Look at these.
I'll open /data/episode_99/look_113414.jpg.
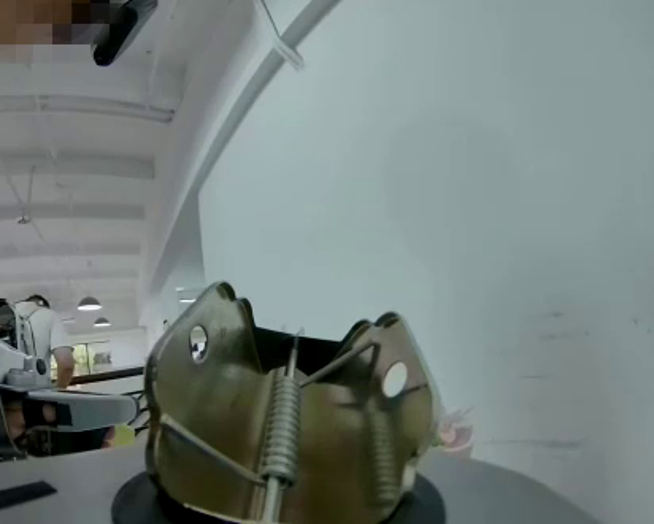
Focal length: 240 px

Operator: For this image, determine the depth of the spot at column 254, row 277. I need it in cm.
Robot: 87.8
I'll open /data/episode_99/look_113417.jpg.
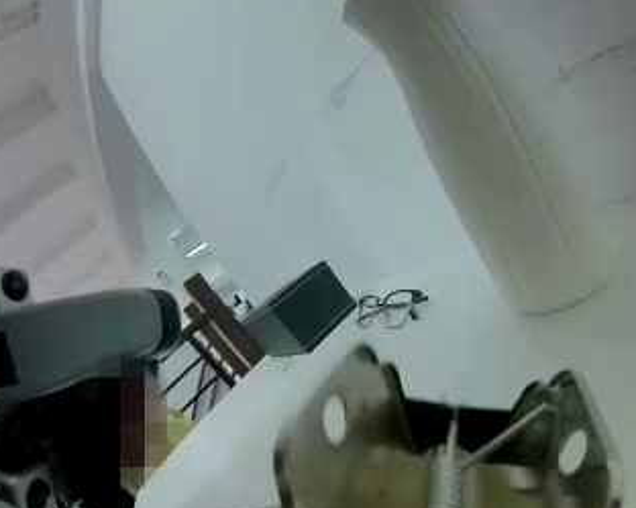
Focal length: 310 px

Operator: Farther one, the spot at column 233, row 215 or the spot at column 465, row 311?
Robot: spot at column 233, row 215
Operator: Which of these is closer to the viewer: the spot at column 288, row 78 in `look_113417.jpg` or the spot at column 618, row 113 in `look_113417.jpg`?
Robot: spot at column 618, row 113 in `look_113417.jpg`
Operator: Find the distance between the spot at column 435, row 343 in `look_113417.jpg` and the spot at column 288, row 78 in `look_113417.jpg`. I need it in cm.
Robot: 48.5
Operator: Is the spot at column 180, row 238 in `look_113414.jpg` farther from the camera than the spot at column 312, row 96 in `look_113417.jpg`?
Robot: Yes
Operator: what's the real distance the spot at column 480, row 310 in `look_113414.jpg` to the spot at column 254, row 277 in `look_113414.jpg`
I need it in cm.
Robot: 73.3
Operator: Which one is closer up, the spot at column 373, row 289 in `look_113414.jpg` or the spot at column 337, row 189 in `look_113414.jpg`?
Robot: spot at column 373, row 289 in `look_113414.jpg`
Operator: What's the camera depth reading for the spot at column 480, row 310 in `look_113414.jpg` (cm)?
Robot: 37.8
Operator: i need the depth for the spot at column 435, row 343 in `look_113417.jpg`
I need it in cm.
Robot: 24.0
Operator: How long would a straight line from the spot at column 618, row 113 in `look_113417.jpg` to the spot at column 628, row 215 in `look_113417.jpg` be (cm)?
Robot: 10.1
